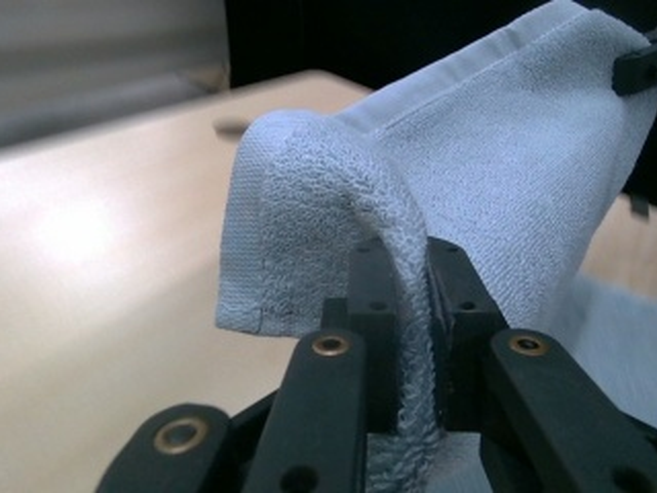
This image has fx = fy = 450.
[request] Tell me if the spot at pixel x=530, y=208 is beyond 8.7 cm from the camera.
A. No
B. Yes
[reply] B
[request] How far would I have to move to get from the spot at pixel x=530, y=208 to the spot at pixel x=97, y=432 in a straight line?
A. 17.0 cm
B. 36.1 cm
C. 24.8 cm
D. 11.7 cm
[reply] C
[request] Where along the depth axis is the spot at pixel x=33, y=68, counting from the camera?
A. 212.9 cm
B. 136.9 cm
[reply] B
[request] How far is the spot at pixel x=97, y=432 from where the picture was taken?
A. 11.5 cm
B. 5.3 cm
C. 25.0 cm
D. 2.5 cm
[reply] C
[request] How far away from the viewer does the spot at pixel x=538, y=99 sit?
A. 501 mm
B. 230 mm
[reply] B
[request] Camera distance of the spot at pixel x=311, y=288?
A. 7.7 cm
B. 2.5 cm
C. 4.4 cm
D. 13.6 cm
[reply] D
